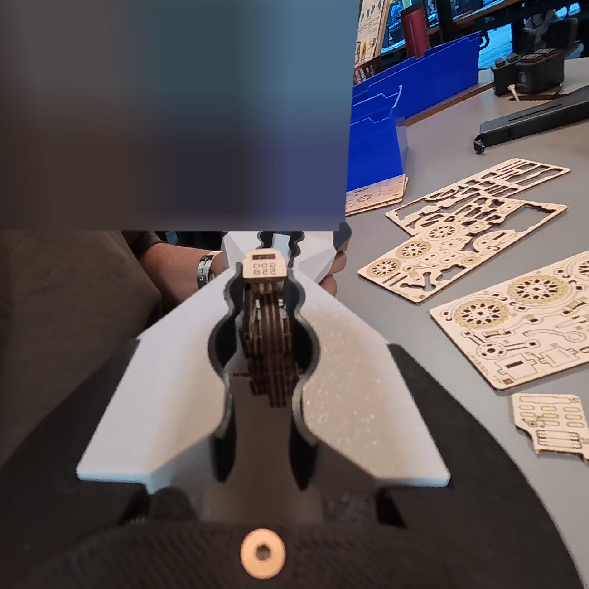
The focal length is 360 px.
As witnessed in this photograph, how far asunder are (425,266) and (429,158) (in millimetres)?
340

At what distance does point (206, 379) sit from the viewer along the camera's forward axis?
3.18 inches

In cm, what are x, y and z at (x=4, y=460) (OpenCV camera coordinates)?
(-13.7, 7.8, 16.0)

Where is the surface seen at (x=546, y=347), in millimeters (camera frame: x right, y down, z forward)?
(148, 31, 229)

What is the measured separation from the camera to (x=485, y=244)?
341 mm

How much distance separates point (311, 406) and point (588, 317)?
23.5 centimetres

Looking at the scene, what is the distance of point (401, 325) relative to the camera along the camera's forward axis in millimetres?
295

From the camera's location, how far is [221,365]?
0.340 feet

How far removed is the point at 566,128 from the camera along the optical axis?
0.497 metres

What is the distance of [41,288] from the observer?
0.662 feet

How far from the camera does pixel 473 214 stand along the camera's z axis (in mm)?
395

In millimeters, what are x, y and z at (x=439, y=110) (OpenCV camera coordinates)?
(318, -412, 854)

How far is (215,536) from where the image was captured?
5.0 cm

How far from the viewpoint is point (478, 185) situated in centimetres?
45.2
